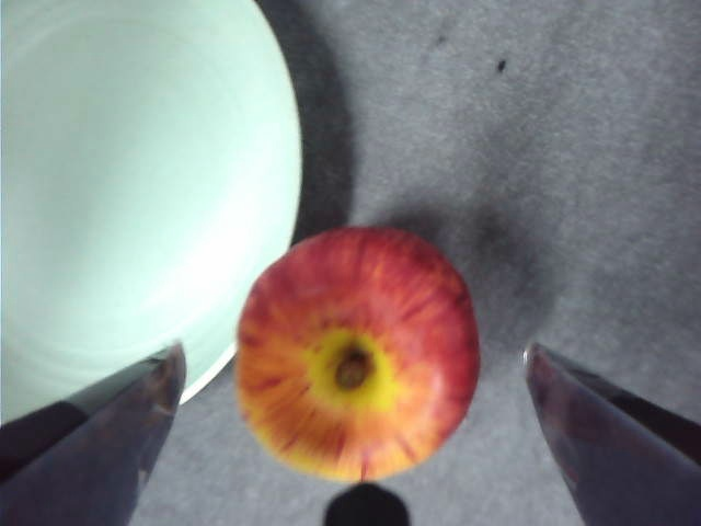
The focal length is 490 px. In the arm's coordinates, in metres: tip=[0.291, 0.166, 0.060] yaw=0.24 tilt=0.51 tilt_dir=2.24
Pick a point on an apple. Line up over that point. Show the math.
Apple: at (358, 353)
Going straight down, the gripper lands at: (358, 356)
Offset right in the image ≈ 0.003 m
Offset up in the image ≈ 0.002 m
Image right, in the arm's axes = (cos(yaw), sin(yaw)) = (cos(0.24), sin(0.24)) = (0.971, 0.238)
Image up, in the arm's axes = (-sin(yaw), cos(yaw)) = (-0.238, 0.971)
Move = offset right * image right + offset up * image up = 0.003 * (0.971, 0.238) + 0.002 * (-0.238, 0.971) = (0.002, 0.003) m
Target = tip + move = (0.291, 0.166) + (0.002, 0.003) = (0.293, 0.169) m
Distance to move = sqrt(0.002^2 + 0.003^2) = 0.004 m
Lined up to begin with (within 0.02 m)? 0.004 < 0.02, so yes
